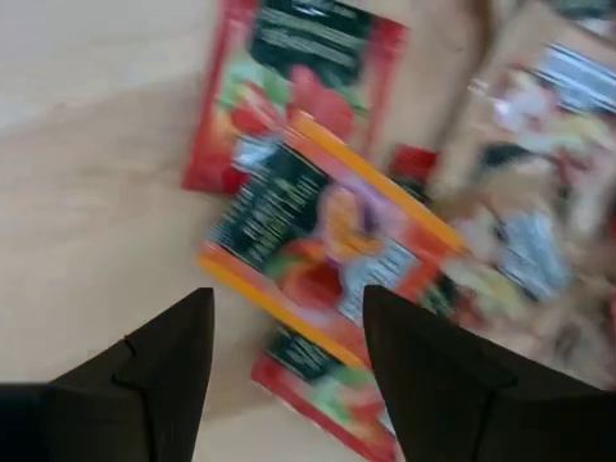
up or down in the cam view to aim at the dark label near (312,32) Up
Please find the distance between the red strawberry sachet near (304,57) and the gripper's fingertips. Approx. 9.0 centimetres
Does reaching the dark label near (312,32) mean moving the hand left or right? Right
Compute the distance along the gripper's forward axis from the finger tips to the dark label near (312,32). Approx. 6.4 centimetres
